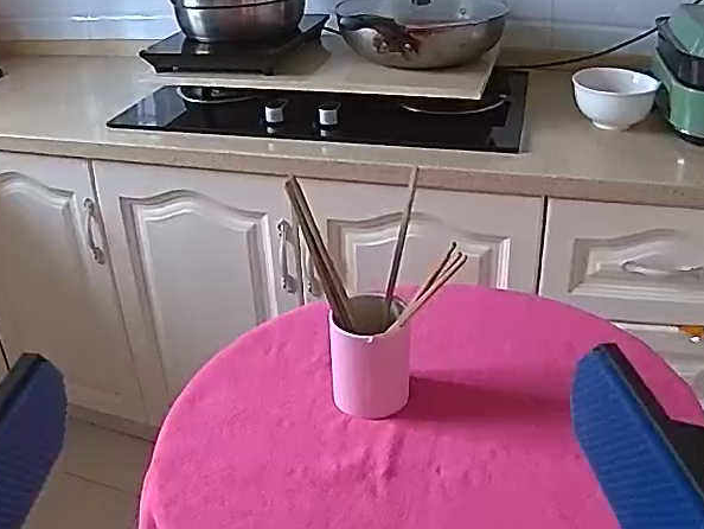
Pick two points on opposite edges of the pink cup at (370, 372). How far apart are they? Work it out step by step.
Real size ≈ 12.7 cm
Edges: (367, 297), (373, 418)
Size in pixels = √((373 - 367)² + (418 - 297)²) = 121 px
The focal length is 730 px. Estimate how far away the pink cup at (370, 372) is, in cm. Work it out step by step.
Depth = focal length · real size / size in pixels = 730 · 12.7 / 121 = 76.6 cm
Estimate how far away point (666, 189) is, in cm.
100.7
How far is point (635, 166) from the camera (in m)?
1.065
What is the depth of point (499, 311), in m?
0.890
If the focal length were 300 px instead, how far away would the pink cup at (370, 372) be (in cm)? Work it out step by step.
Depth = focal length · real size / size in pixels = 300 · 12.7 / 121 = 31.5 cm
